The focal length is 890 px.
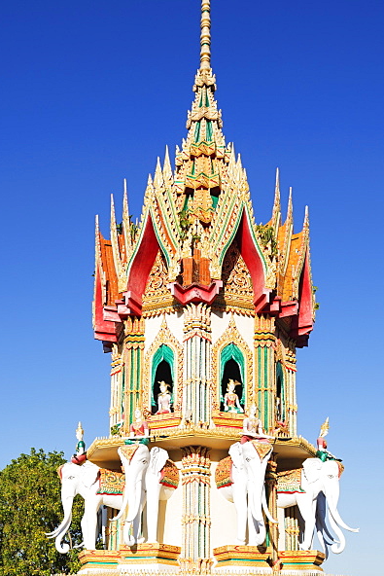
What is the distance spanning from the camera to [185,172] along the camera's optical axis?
2444 centimetres

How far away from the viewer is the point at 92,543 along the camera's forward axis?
68.0 feet

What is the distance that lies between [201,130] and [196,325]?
6.64 metres

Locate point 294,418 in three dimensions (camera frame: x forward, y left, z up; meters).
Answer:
(22.97, -2.64, -3.38)

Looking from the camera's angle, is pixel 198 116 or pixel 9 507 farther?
pixel 9 507

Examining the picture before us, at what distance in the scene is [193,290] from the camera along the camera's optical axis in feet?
70.1

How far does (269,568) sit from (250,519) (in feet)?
3.62

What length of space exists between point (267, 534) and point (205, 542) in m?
1.66

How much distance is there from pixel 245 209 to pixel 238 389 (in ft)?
14.9

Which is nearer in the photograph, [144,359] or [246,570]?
[246,570]

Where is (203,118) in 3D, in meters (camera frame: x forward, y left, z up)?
(25.41, -0.33, 4.83)

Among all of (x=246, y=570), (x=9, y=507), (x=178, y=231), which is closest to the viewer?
(x=246, y=570)

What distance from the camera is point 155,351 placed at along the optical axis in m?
22.2

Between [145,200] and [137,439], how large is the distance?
6.63m

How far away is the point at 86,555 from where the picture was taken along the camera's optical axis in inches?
781

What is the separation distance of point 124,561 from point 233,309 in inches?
265

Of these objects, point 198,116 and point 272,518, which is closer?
point 272,518

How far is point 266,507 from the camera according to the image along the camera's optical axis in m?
19.8

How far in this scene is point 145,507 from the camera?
19.3 m

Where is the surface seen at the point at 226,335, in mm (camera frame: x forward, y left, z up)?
(21909, -862, -1160)

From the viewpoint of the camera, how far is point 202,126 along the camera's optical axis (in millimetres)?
25378

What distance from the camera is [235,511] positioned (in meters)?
19.7

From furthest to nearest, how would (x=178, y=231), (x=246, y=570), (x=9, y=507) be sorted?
1. (x=9, y=507)
2. (x=178, y=231)
3. (x=246, y=570)
